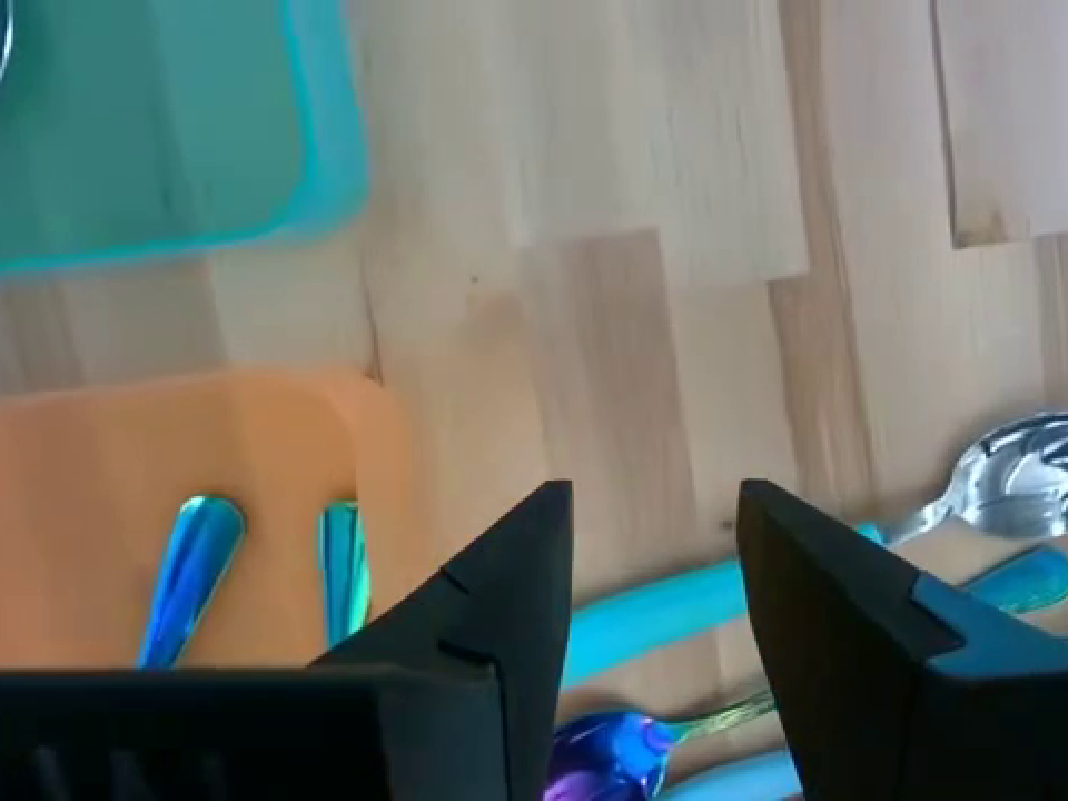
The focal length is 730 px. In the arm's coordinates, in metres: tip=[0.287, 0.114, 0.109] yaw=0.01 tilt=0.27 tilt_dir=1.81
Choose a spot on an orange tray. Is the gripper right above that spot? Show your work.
Orange tray: pixel (119, 479)
Going straight down, the gripper lands at: (664, 421)
Offset right in the picture ~ -0.165 m
Offset up in the picture ~ -0.018 m
Picture right, in the arm's axes = (cos(yaw), sin(yaw)) = (cos(0.01), sin(0.01)) = (1.000, 0.010)
Picture up, in the arm's axes = (-sin(yaw), cos(yaw)) = (-0.010, 1.000)
Move = offset right * picture right + offset up * picture up = -0.165 * (1.000, 0.010) + (-0.018) * (-0.010, 1.000) = (-0.165, -0.020) m
New position = tip + move = (0.287, 0.114) + (-0.165, -0.020) = (0.122, 0.094) m
Length of the move = sqrt((-0.165)**2 + (-0.020)**2) = 0.166 m
Lined up (within 0.02 m)? 0.166 >= 0.02, so no
